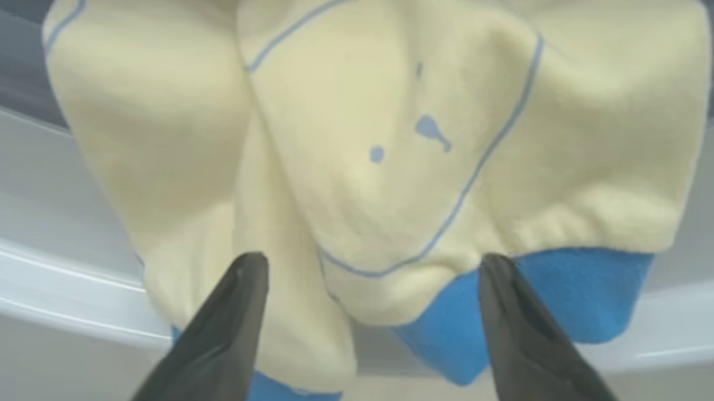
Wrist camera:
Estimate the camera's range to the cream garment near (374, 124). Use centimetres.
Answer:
Roughly 11 cm from the viewpoint.
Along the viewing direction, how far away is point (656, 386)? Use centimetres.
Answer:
18 cm from the camera.
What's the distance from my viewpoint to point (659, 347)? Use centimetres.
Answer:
Roughly 17 cm.
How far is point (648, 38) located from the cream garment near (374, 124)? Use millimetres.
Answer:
I'd say 55 mm.
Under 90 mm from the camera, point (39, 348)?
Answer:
No
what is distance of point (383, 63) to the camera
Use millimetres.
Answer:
Estimated at 110 mm.
